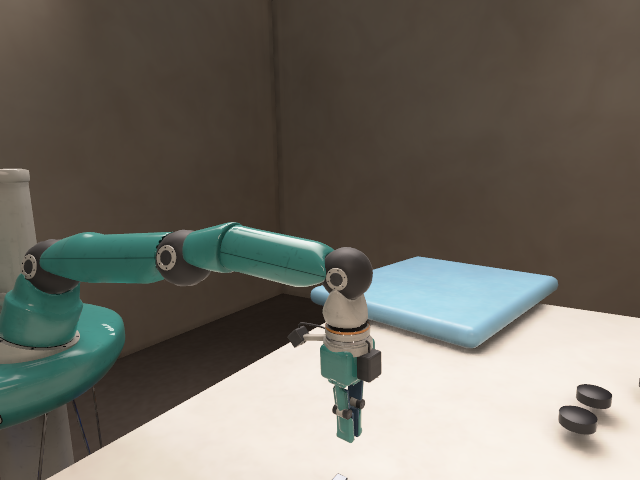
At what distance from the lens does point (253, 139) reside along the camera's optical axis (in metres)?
3.65

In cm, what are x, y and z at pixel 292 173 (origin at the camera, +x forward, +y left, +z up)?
(385.6, 25.2, 61.0)

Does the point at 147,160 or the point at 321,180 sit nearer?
the point at 147,160

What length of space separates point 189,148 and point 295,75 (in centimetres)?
121.0

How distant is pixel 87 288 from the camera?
2.57 m

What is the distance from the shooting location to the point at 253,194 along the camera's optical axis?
3701 mm

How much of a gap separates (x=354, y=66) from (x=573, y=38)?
1504 millimetres

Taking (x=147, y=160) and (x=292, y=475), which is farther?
(x=147, y=160)

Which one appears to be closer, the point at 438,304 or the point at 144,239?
the point at 144,239

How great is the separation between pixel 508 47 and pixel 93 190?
2.76 m

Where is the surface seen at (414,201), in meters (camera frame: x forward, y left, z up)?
(3.233, -0.726, 0.296)

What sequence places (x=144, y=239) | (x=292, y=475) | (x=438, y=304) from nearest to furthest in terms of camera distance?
(x=292, y=475) < (x=144, y=239) < (x=438, y=304)

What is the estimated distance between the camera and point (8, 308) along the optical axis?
2.581 feet

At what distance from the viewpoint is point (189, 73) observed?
305.4 centimetres

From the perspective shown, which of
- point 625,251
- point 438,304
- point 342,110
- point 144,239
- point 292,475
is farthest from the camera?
point 342,110

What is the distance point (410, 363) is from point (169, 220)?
7.970ft

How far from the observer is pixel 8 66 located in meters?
2.15

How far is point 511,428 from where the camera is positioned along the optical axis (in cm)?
74.7

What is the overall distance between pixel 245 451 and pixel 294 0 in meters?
3.73

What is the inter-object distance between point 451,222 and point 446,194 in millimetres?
209

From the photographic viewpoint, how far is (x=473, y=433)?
0.74 meters

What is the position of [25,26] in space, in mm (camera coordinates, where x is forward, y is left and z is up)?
(2196, 1538, 1115)

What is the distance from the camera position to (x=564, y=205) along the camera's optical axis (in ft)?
8.77
